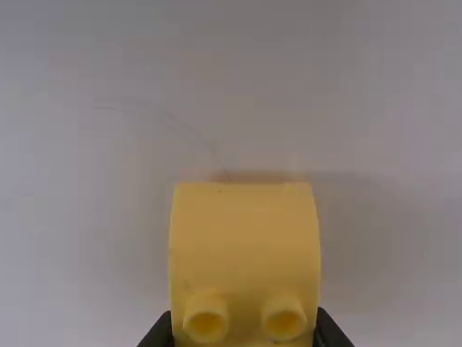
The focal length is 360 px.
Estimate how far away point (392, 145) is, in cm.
9.0
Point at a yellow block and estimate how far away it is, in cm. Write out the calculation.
Position in the image: (245, 240)
Edges: (170, 292), (317, 292)
Apparent size = 317 − 170 = 147 px
True size ≈ 3.2 cm
Distance = focal length × true size ÷ apparent size = 360 × 3.2 ÷ 147 = 7.8 cm
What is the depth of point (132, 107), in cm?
8.6
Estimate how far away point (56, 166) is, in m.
0.092
